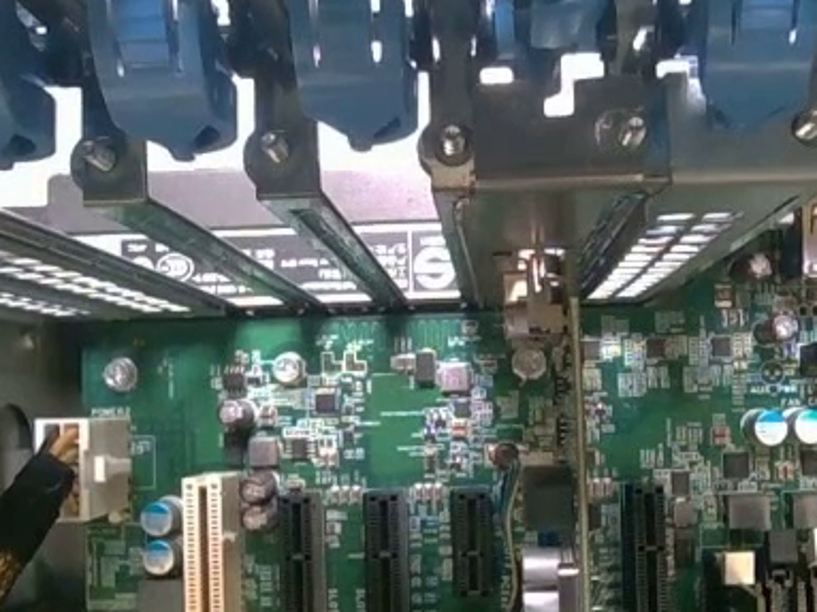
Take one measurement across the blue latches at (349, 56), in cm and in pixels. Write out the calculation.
Actual size ≈ 1.2 cm
Edges: (295, 65), (409, 48)
Size in pixels = √((409 - 295)² + (65 - 48)²) = 115 px
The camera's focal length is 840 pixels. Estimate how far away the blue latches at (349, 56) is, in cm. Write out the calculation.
Depth = focal length · actual size / size in pixels = 840 · 1.2 / 115 = 8.8 cm
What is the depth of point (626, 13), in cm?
9.2
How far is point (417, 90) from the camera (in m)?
0.090
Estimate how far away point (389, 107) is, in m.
0.088
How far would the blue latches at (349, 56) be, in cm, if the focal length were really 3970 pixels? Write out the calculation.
Depth = focal length · actual size / size in pixels = 3970 · 1.2 / 115 = 41.4 cm
